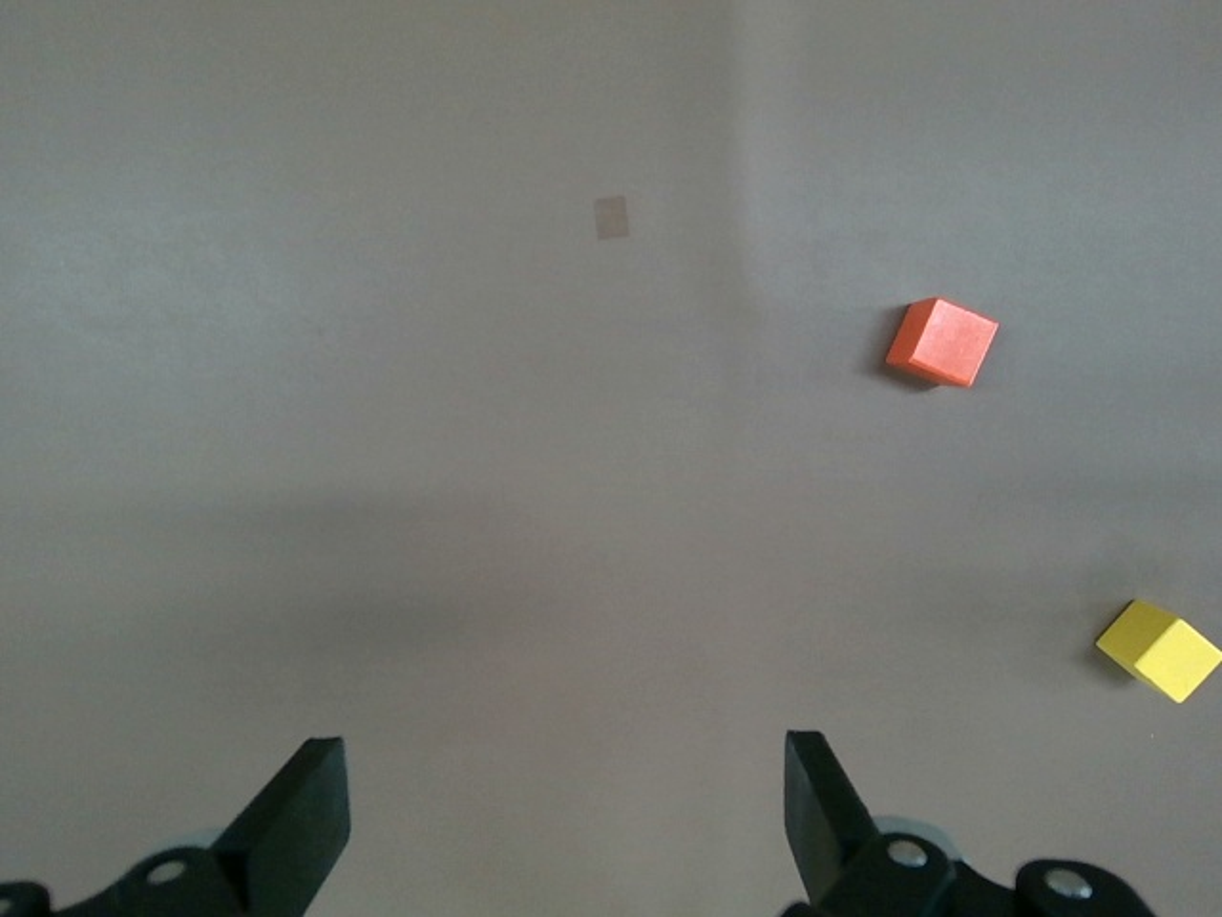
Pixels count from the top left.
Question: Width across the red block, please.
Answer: 0.060 m wide.

